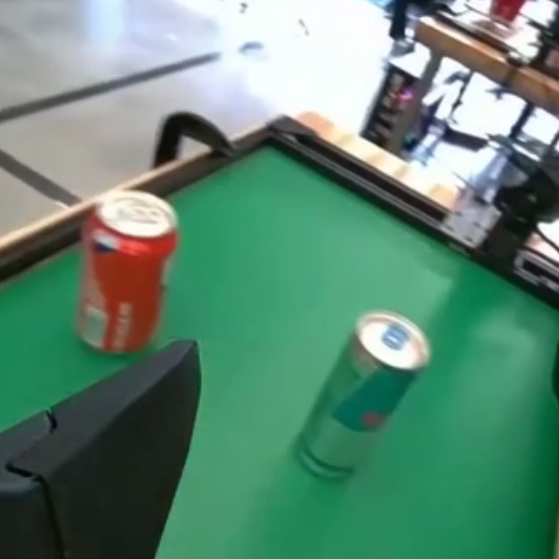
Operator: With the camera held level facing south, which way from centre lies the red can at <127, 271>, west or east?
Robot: east
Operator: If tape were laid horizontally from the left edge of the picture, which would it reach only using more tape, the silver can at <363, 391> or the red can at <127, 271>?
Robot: the silver can
